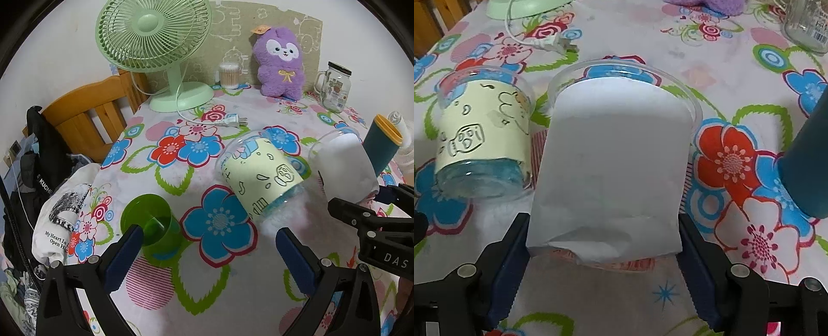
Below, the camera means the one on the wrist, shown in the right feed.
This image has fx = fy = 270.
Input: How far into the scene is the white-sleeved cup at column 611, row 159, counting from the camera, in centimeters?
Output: Looks like 9.5cm.
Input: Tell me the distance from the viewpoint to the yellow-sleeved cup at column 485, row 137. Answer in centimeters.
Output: About 13.3cm.
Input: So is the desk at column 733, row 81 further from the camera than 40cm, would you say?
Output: Nope
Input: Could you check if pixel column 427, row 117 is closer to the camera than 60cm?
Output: Yep
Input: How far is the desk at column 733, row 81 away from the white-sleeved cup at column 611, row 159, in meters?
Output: They're about 0.193m apart.
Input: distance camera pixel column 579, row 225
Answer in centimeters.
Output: Around 8.8cm.
